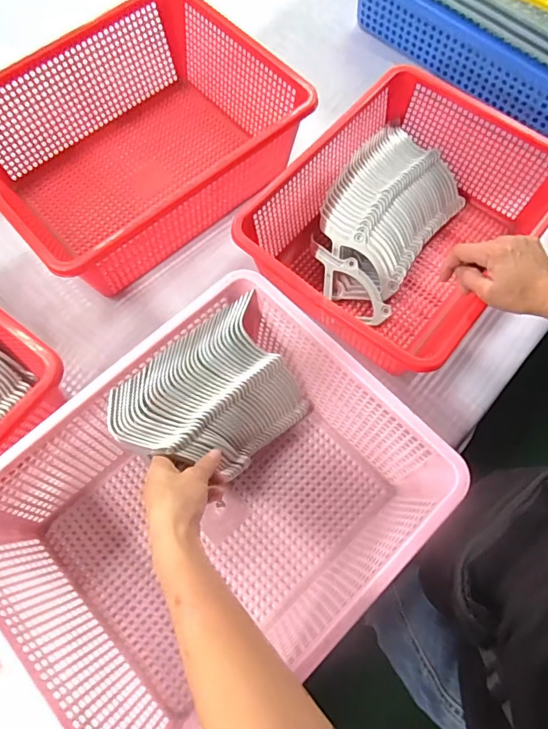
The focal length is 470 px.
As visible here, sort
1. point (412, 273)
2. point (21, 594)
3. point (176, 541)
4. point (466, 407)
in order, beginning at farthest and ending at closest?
point (412, 273), point (466, 407), point (21, 594), point (176, 541)

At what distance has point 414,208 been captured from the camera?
0.62 metres

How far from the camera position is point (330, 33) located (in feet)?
2.64

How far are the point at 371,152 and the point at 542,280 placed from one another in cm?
28.8

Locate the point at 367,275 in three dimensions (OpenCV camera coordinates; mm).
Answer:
(120, -114, 612)

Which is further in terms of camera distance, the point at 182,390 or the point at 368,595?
the point at 182,390

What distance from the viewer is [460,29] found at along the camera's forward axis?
2.193 ft

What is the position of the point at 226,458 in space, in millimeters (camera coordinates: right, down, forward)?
(-50, 99, 497)

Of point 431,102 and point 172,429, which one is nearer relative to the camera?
point 172,429

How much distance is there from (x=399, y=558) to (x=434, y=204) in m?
0.46

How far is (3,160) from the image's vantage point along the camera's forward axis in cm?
65.8

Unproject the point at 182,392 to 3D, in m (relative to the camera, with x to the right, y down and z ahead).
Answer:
(-0.093, 0.029, 0.482)

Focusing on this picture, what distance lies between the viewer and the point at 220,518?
521 mm

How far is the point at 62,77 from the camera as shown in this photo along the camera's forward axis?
64.7cm

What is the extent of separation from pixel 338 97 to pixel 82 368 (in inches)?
22.64

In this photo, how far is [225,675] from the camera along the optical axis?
0.963 ft

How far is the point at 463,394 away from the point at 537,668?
312mm

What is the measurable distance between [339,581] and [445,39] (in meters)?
0.75

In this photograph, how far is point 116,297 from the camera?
0.62m

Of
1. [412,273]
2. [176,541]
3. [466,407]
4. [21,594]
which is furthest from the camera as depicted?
[412,273]

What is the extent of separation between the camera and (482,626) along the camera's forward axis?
15.32 inches

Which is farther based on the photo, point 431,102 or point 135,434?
point 431,102

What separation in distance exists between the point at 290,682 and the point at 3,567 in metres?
0.29
